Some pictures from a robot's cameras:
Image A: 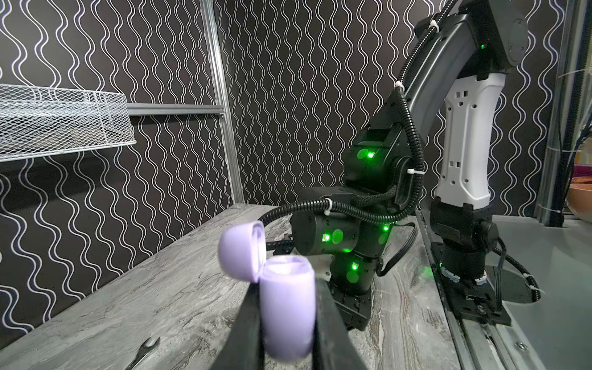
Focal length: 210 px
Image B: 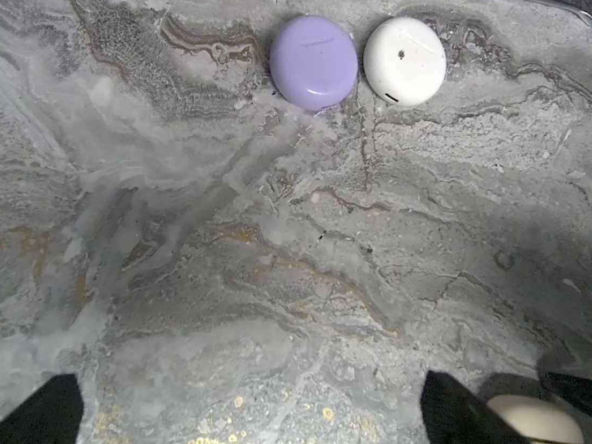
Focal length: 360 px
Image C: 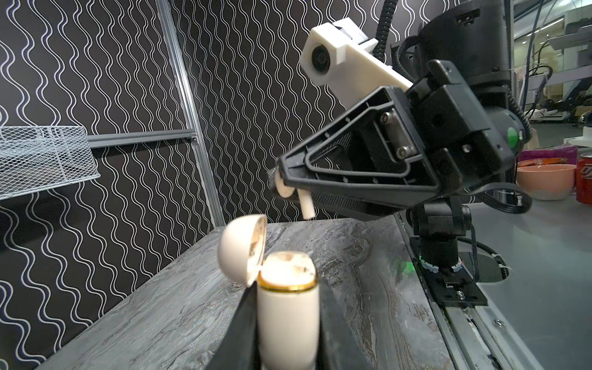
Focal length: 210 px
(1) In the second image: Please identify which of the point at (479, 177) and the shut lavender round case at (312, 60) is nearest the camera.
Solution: The shut lavender round case at (312, 60)
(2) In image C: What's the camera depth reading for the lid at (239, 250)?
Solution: ~7.2 cm
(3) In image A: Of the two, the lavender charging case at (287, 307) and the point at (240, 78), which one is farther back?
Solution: The point at (240, 78)
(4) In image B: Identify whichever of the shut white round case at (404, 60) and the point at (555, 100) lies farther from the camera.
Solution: The point at (555, 100)
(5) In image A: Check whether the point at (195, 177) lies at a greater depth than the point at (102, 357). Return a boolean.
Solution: True
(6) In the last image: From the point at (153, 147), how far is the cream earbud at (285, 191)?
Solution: ~78.1 cm
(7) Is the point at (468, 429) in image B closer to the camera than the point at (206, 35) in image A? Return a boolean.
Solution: True
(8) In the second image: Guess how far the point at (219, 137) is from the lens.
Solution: ~18.7 cm
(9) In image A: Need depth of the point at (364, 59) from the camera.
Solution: ~63.3 cm
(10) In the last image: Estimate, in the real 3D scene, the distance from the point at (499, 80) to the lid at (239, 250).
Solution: ~20.7 cm
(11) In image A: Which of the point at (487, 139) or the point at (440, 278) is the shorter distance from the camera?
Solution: The point at (487, 139)
